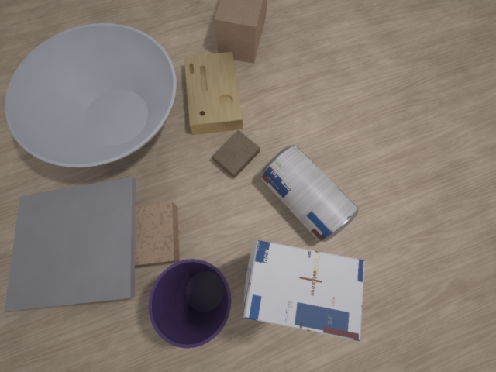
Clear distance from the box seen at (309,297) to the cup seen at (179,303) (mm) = 13
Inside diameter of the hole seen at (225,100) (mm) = 22
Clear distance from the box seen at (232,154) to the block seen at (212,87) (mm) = 10
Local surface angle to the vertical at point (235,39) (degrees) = 0
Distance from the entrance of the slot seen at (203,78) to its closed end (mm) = 6
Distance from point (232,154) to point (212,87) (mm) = 112
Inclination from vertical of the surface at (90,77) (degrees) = 45
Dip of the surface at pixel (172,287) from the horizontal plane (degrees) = 83
